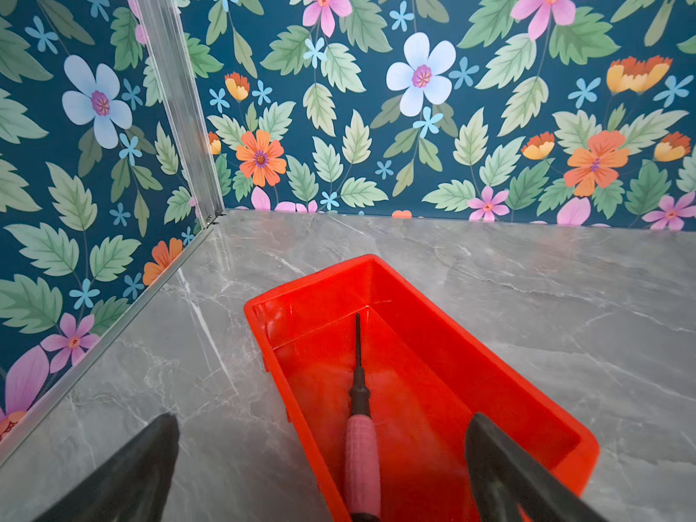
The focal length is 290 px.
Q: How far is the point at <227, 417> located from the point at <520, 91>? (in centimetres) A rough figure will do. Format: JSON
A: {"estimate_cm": 48}
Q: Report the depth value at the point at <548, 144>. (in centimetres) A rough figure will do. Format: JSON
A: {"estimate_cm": 42}
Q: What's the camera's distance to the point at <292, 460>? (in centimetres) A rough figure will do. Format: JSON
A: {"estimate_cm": 20}
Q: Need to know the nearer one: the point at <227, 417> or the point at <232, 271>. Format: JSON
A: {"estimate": "point at <227, 417>"}
